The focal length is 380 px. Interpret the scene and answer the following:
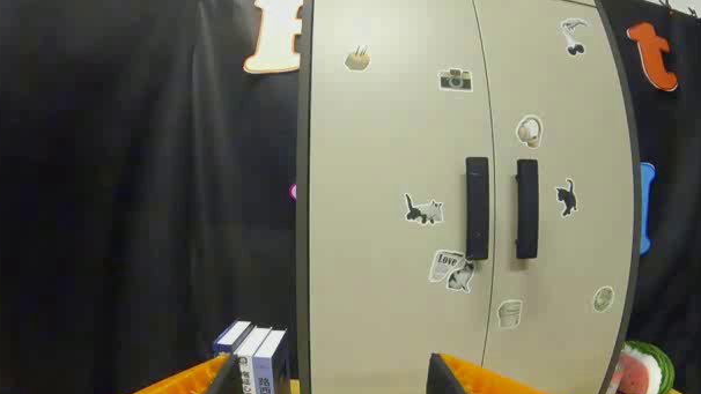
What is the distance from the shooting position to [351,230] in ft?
1.516

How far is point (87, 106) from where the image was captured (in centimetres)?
50.5

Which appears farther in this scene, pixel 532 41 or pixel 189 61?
pixel 189 61

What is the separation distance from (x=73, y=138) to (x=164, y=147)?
0.333 metres

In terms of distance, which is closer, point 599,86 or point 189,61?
point 599,86

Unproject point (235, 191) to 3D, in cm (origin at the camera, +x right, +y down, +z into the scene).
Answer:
(-29.2, -1.7, 90.7)

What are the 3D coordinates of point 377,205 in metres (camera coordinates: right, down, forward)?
(0.034, 0.012, 0.462)

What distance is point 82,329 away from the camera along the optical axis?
0.484m

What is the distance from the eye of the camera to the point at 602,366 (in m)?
0.445

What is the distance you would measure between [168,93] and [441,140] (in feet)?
2.335

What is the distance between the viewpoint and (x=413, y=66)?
469 mm

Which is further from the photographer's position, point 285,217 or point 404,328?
point 285,217

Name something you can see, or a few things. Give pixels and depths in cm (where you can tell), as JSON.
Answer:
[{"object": "shoe cabinet", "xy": [467, 181], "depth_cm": 43.3}, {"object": "watermelon slice", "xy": [644, 371]}]

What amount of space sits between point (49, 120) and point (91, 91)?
125mm

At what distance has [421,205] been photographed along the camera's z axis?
0.462 metres

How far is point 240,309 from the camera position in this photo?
898 millimetres

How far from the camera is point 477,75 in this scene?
46.7 cm

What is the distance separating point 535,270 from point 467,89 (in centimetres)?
29.6
